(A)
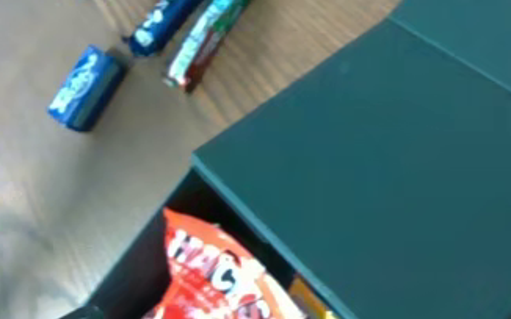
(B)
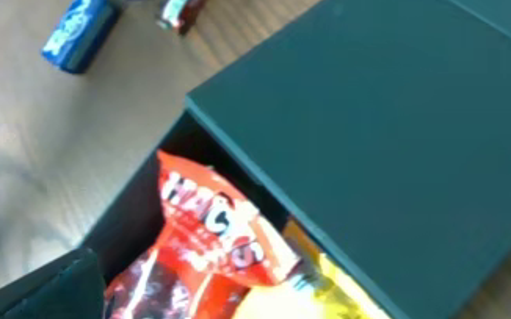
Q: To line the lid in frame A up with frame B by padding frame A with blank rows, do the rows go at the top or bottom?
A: bottom
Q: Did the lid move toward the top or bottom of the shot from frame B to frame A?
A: bottom
